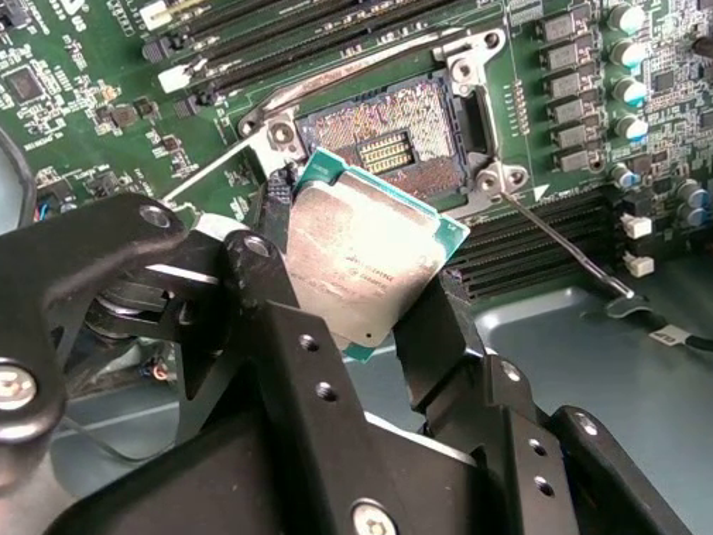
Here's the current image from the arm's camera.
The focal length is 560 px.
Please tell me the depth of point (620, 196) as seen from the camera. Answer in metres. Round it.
0.24 metres
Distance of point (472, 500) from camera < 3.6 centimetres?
No
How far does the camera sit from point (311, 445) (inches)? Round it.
3 inches
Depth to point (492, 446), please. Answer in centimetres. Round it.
10 centimetres
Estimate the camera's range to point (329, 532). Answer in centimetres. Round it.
6 centimetres
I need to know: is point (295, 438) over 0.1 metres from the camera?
No
